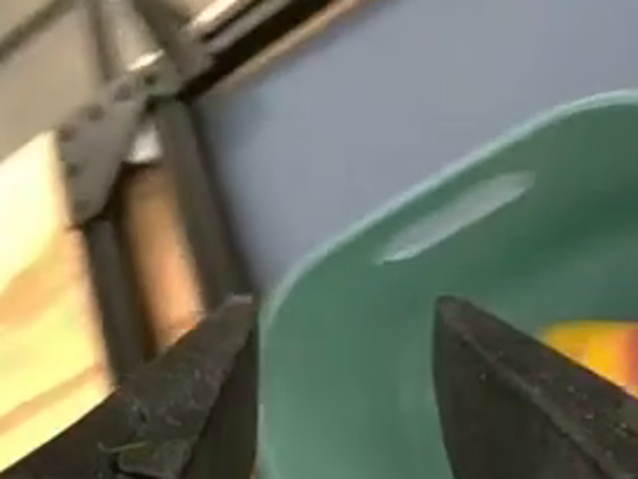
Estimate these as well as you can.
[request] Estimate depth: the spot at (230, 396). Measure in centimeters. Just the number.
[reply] 7.9
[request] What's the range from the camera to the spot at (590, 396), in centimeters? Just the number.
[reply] 7.7
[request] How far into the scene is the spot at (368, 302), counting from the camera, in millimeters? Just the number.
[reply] 244
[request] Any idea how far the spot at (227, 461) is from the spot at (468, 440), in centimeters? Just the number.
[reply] 3.0
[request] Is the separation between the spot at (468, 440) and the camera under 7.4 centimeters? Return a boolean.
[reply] False
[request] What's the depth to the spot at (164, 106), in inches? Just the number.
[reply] 13.3
